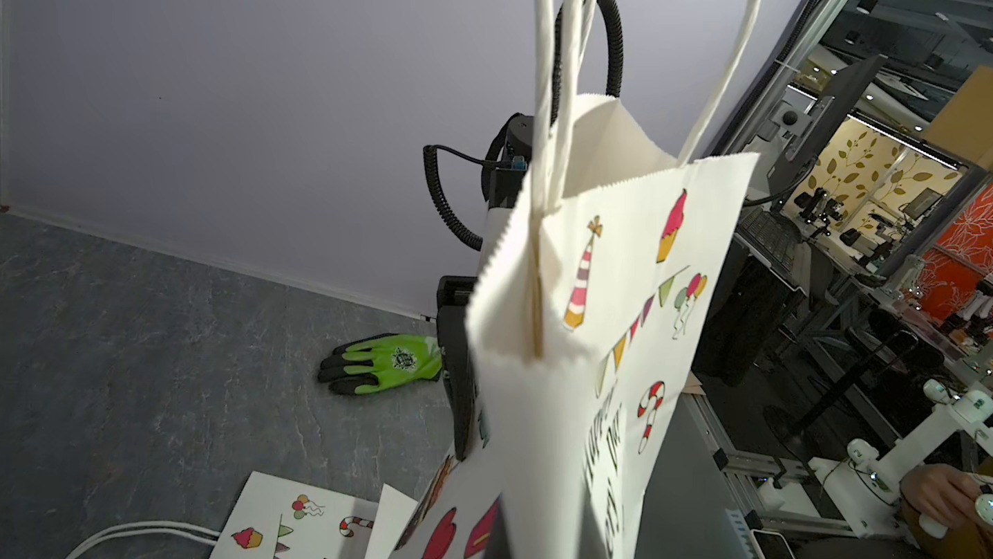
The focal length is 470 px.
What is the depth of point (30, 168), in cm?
63.1
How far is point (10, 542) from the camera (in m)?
0.39
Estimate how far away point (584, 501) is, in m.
0.08
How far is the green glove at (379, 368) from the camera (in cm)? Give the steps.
Real size: about 7.9 cm
Endpoints: (372, 336), (385, 390)
Size in pixels = sqrt((385 - 372)^2 + (390 - 336)^2) = 56 px
Depth = focal length * real size / size in pixels = 470 * 7.9 / 56 = 66.3 cm
